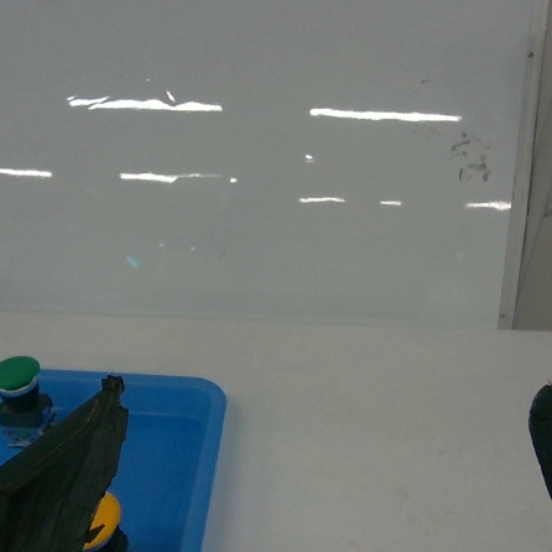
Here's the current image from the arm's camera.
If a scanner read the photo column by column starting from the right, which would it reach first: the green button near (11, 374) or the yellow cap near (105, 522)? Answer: the yellow cap
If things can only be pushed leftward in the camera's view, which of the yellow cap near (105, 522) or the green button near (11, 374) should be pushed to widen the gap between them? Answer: the green button
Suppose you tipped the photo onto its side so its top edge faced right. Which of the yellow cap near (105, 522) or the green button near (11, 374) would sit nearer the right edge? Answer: the green button
